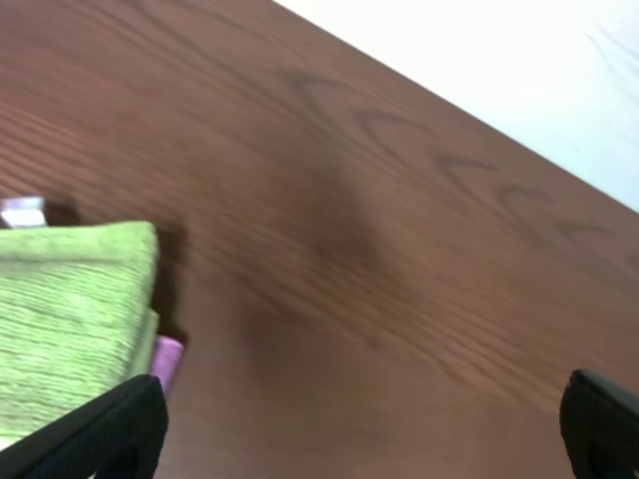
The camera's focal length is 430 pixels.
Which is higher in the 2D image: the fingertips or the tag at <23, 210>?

The tag at <23, 210>

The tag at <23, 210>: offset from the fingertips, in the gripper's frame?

Left: 218 millimetres, then down: 34 millimetres, then forward: 190 millimetres

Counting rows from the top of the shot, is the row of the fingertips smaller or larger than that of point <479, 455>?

Smaller

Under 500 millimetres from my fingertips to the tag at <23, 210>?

Yes

